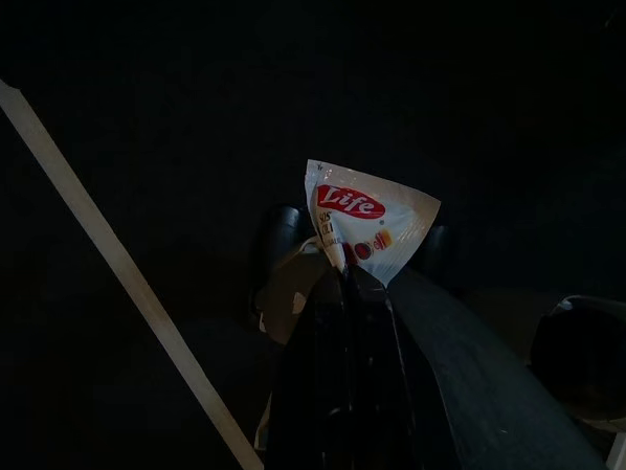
Operator: Looking at this photo, what's the depth of the spot at column 400, row 210?
Robot: Approximately 0.135 m.
Operator: camera distance: the spot at column 131, row 76 less than the spot at column 349, row 276?
Robot: Nope.
Operator: The spot at column 120, row 95 — depth?
Robot: Roughly 0.532 m from the viewpoint.
